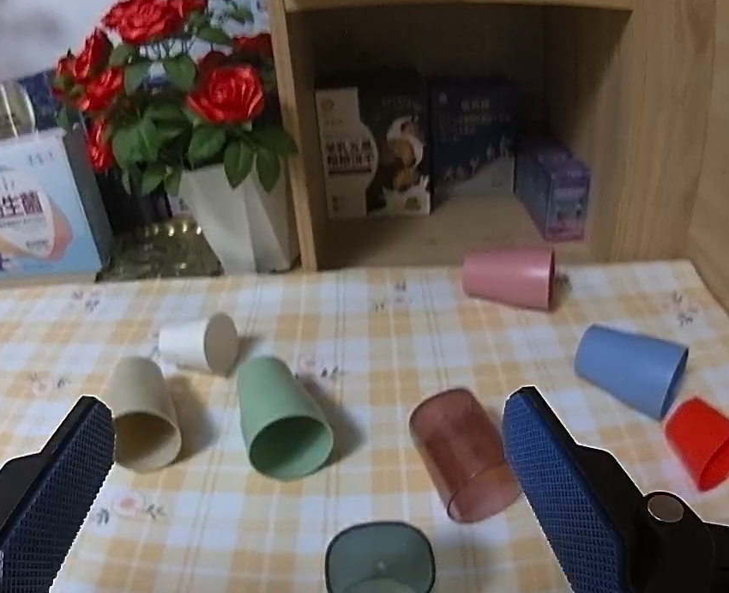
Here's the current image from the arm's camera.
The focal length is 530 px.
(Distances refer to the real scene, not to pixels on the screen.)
1. Calculate the distance from the point at <411, 12> to the point at <529, 403>.
88.4 centimetres
2. Are the camera and the point at <145, 199> less than 60 centimetres apart? True or false?
false
3. How much extra depth does the point at <529, 403> have over the point at <7, 483>?
3.4 centimetres
4. Hey, which is nearer the camera, the point at <411, 12> or the point at <138, 312>?
the point at <138, 312>
5. Would you say the point at <171, 584> or the point at <13, 11> is farther from the camera?
the point at <13, 11>
